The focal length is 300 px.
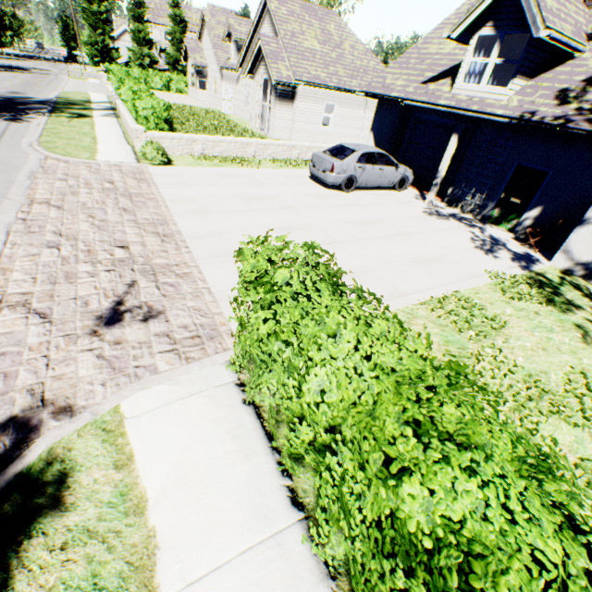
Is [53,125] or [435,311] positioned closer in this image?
[435,311]

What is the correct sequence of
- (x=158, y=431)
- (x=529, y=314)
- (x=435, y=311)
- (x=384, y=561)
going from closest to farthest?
(x=384, y=561) < (x=158, y=431) < (x=435, y=311) < (x=529, y=314)

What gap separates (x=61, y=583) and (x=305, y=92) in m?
22.7

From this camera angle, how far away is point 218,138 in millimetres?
13414

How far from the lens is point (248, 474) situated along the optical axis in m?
2.99

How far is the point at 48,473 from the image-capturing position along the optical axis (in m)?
2.75

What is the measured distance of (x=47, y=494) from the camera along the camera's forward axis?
8.60 ft

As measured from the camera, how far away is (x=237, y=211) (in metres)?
8.79

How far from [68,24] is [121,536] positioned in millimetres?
79134

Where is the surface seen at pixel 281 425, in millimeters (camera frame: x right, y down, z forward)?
(-168, 1522, 3467)

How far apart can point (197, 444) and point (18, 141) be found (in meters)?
14.7

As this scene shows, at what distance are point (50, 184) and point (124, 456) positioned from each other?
28.9 feet

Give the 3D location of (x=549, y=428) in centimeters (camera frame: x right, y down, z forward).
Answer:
(353, 185, 412)

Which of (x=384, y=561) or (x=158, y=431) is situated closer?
(x=384, y=561)

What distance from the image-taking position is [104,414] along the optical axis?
326 centimetres

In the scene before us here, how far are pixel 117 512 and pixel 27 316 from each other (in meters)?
3.31

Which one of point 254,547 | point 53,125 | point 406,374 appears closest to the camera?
point 406,374

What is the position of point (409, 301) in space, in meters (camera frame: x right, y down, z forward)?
(2.37, 0.11, 6.20)

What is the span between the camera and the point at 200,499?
2762 millimetres

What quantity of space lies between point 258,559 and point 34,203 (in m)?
8.86

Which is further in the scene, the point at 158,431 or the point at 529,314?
the point at 529,314

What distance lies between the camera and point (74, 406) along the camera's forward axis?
3.33m

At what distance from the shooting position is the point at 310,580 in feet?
7.94
